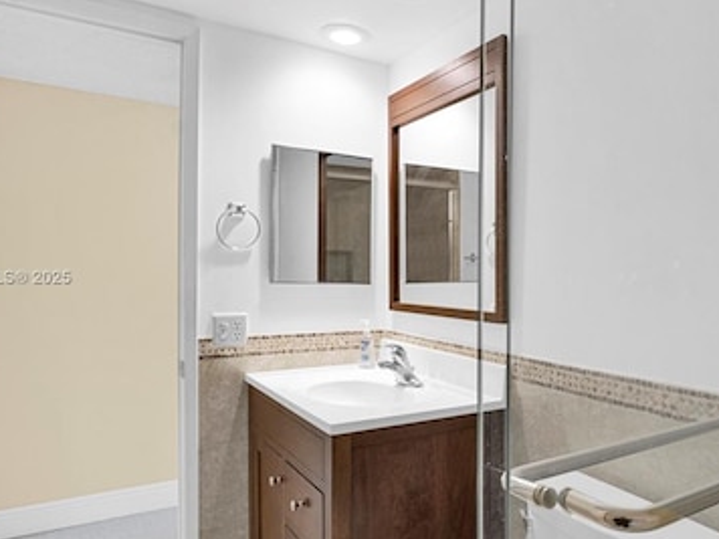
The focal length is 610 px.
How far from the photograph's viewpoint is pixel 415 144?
2.34 metres

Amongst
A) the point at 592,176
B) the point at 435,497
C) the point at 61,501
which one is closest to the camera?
the point at 592,176

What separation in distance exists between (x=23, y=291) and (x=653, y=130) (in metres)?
3.17

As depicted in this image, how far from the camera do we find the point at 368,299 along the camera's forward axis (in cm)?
256

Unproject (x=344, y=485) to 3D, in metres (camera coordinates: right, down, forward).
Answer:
(-0.03, 0.56, 1.61)

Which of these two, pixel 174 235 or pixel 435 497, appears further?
pixel 174 235

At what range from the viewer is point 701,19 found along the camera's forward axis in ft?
2.35

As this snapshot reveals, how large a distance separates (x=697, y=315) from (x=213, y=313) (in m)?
1.82

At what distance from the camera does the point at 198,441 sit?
2248 mm

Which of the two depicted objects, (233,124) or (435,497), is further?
(233,124)

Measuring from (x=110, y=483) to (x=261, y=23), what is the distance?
2.42 metres

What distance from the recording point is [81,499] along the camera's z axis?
10.8ft

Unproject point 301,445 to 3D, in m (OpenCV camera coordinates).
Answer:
(-0.16, 0.51, 1.81)

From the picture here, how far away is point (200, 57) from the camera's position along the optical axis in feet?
7.48

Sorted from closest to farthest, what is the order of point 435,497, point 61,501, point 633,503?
point 633,503 < point 435,497 < point 61,501

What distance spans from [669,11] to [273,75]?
187cm

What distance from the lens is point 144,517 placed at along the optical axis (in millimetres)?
3354

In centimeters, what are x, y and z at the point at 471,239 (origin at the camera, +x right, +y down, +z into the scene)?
(31, -8, 167)

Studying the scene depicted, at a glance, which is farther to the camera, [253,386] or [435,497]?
[253,386]

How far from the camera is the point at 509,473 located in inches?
24.8

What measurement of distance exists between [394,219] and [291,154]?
18.3 inches

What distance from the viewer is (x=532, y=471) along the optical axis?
0.62 m

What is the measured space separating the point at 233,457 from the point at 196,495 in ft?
0.55
